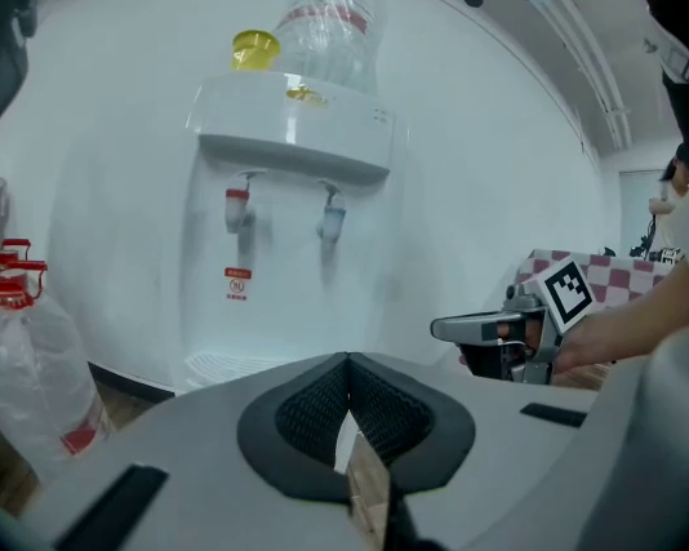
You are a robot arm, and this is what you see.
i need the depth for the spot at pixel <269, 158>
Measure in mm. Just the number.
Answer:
202
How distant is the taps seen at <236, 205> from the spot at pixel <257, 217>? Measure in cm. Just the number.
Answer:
5.1
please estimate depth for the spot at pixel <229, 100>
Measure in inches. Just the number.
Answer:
6.2
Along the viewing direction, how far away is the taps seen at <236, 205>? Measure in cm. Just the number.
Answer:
17.6
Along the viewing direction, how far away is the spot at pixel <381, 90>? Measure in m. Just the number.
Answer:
0.464
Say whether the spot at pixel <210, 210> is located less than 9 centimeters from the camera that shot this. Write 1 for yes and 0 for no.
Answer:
0
